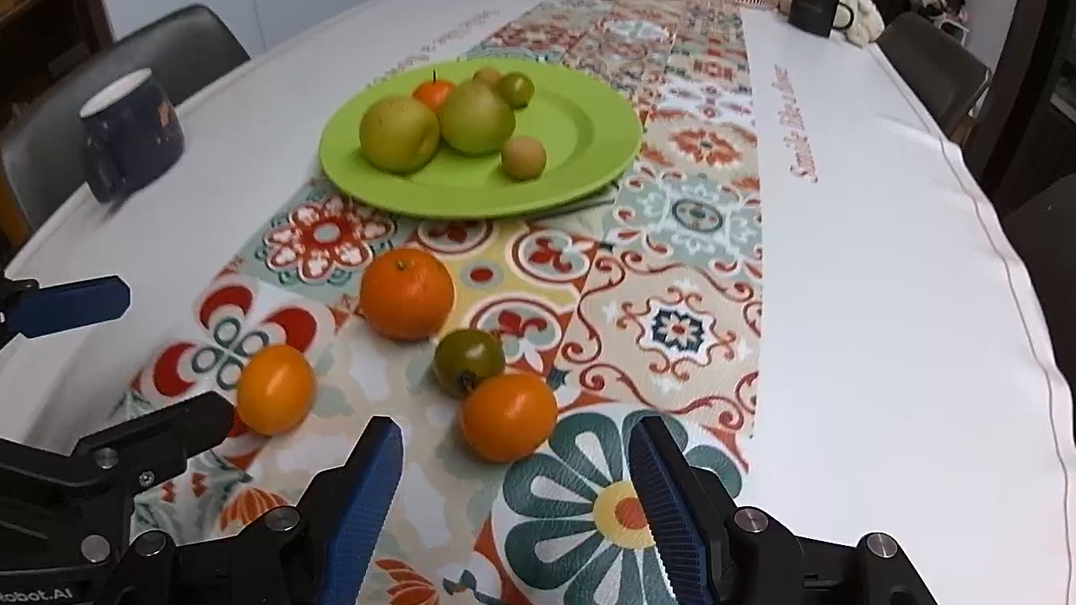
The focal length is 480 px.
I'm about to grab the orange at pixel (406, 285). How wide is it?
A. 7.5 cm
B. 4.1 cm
B

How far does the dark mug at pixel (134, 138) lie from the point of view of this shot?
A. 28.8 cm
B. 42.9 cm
A

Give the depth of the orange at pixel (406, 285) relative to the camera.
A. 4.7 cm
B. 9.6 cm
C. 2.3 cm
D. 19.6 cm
D

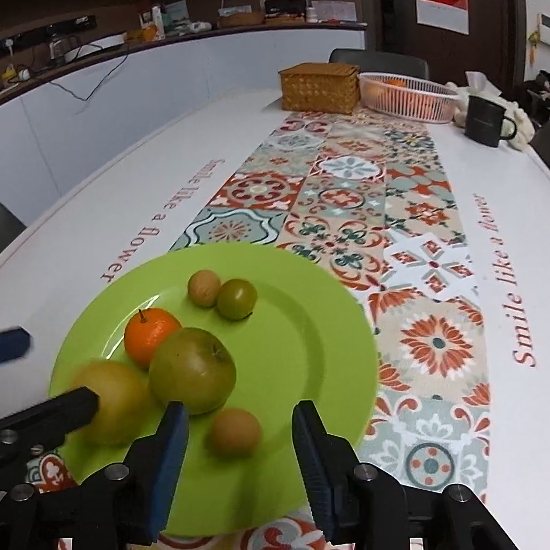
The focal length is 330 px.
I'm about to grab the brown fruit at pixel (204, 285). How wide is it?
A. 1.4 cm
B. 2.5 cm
B

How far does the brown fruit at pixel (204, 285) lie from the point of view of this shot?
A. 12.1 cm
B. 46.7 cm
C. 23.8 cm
C

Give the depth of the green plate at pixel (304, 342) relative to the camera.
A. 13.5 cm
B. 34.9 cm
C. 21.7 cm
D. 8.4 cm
C

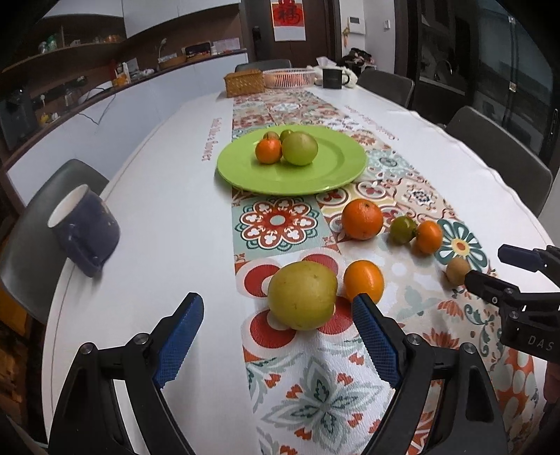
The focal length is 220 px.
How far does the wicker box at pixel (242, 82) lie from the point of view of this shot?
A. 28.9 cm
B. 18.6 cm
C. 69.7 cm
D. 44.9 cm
C

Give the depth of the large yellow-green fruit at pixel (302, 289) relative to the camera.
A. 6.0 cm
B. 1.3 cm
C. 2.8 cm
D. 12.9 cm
D

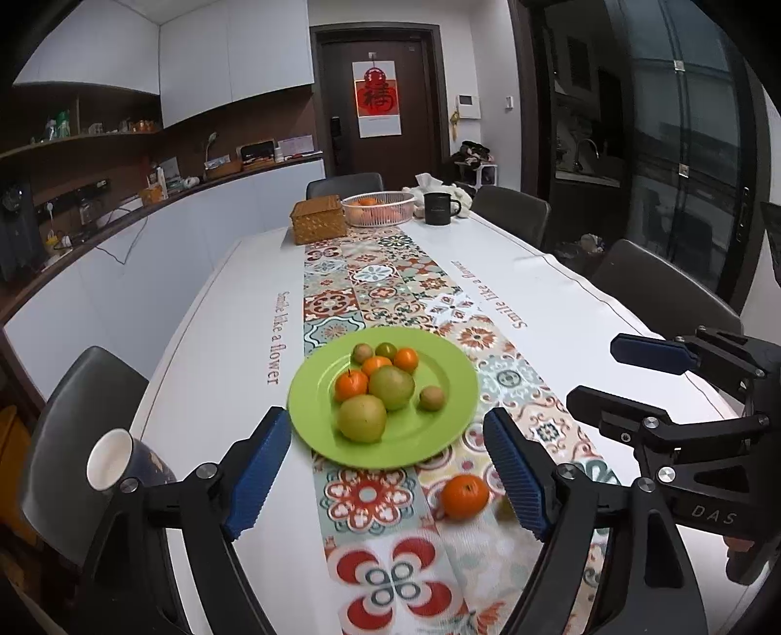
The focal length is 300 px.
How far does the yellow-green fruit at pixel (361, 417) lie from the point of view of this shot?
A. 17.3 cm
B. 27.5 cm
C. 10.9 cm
B

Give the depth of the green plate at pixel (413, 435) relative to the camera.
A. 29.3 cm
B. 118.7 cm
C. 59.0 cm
A

